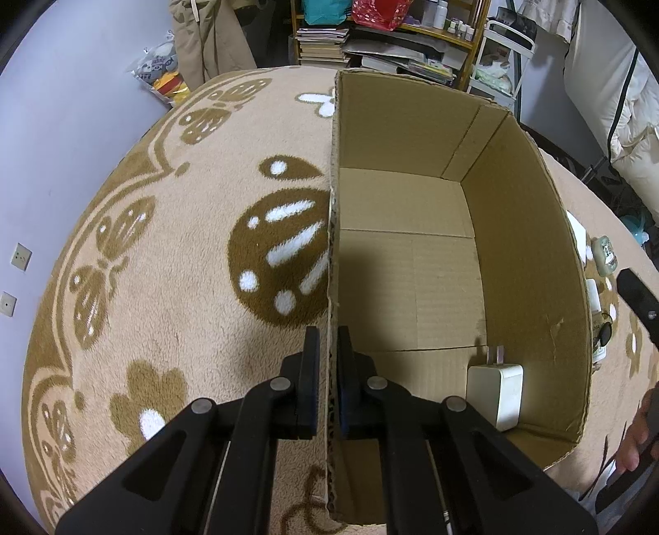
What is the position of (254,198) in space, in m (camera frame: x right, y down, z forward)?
(-0.067, -0.066, 0.226)

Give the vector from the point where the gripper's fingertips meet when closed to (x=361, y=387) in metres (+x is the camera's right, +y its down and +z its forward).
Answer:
(0.012, 0.004, -0.054)

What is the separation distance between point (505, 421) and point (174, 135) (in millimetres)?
494

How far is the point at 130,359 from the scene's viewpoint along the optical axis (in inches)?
6.73

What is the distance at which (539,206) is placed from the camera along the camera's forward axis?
12.1 cm

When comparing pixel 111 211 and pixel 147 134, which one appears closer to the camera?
pixel 111 211

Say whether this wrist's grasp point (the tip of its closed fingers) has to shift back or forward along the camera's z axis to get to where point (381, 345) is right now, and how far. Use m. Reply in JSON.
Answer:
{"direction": "forward", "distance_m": 0.047}

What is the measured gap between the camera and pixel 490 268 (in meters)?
0.183

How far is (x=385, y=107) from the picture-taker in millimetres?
156

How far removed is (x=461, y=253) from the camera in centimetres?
20.3

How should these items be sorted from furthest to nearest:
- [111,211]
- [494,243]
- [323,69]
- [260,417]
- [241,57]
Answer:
[241,57], [323,69], [111,211], [494,243], [260,417]

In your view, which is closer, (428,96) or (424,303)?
(428,96)

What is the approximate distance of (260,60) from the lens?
778 millimetres

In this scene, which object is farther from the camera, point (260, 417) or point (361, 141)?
point (361, 141)

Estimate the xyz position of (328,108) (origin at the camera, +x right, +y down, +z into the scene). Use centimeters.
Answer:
(0.3, -20.7, 28.2)

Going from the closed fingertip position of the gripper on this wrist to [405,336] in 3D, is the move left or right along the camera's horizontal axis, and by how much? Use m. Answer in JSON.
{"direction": "right", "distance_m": 0.060}

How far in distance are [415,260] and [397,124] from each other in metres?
0.112

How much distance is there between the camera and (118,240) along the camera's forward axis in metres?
0.221

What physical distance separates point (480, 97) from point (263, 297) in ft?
0.758

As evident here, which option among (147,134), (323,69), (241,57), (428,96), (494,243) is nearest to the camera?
(428,96)

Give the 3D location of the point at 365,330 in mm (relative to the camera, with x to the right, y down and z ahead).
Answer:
(29, 46, 182)

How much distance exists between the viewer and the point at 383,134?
0.600 feet

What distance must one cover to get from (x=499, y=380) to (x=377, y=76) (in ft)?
0.717

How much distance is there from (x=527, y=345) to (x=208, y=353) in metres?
0.236

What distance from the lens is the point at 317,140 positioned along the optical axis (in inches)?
10.01

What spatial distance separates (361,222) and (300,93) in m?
0.245

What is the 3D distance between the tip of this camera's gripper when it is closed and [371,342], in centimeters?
6.2
